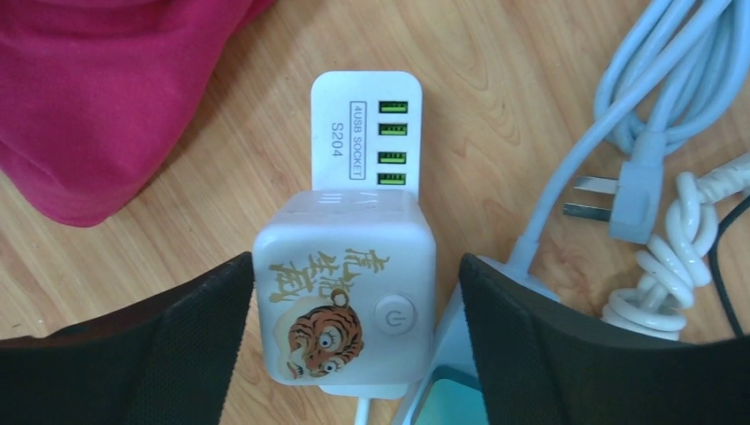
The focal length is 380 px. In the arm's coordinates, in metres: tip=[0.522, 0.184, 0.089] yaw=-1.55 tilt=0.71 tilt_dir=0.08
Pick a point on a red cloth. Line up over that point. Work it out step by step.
Red cloth: pixel (108, 61)
Where the gripper would land: (356, 260)
Error right in the picture ≈ -0.096 m
Error up in the picture ≈ 0.077 m
Picture right, in the arm's axes = (cos(yaw), sin(yaw)) = (cos(-1.55), sin(-1.55)) = (0.021, -1.000)
Picture up, in the arm's axes = (-sin(yaw), cos(yaw)) = (1.000, 0.021)
Move = error right × picture right + error up × picture up = -0.096 × (0.021, -1.000) + 0.077 × (1.000, 0.021) = (0.075, 0.098) m
Target = tip + move = (0.522, 0.184) + (0.075, 0.098) = (0.597, 0.282) m
Length of the move = √(0.075² + 0.098²) = 0.123 m
Lined up before the move (within 0.02 m)? 0.123 ≥ 0.02, so no
